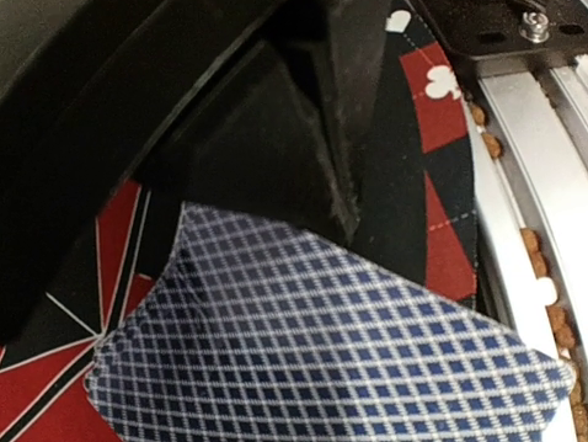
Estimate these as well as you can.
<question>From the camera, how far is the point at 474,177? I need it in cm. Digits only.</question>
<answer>11.1</answer>
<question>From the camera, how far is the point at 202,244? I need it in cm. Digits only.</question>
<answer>10.5</answer>
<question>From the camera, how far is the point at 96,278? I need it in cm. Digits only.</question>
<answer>12.9</answer>
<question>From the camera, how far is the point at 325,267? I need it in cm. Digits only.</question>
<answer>9.0</answer>
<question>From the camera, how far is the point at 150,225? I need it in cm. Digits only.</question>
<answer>13.3</answer>
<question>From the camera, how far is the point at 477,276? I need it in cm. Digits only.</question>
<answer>10.6</answer>
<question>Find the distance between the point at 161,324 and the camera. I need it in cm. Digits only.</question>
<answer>9.7</answer>
